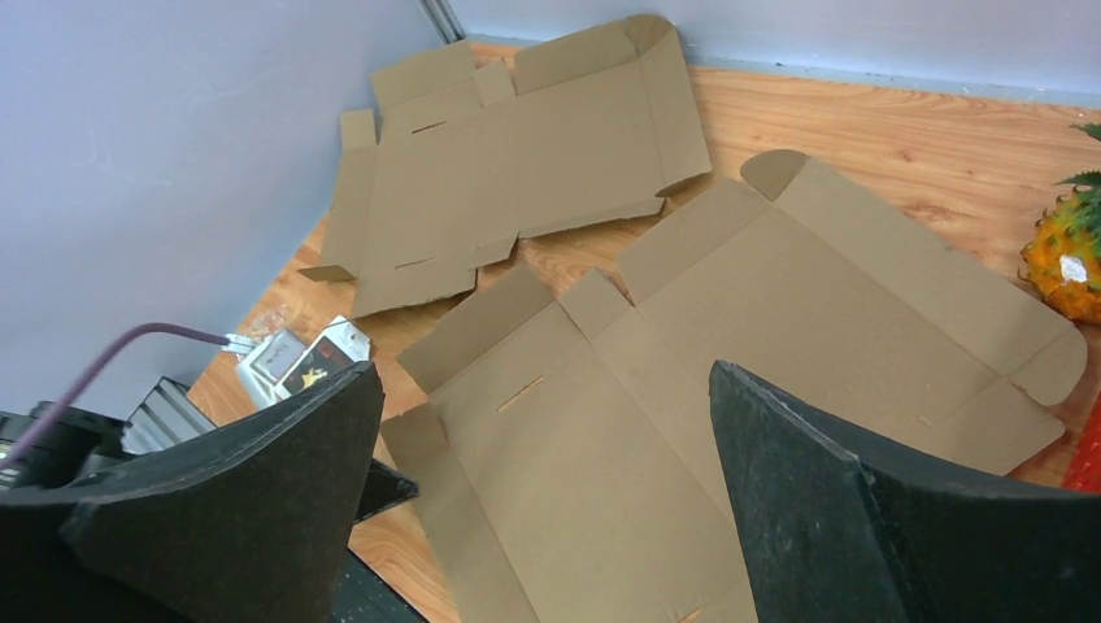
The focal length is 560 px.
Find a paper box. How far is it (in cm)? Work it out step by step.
Pixel: (556, 152)
Edges: (332, 204), (694, 100)
Size in the image = √((694 − 332)² + (204 − 100)²) = 377 px
Real size ≈ 52.7 cm
Distance = focal length × real size / size in the image = 560 × 52.7 / 377 = 78.3 cm
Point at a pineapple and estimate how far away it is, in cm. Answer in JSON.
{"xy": [1061, 256], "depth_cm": 40.2}
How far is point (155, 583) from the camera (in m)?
0.065
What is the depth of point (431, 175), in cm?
80.0
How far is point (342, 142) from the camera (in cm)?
88.5
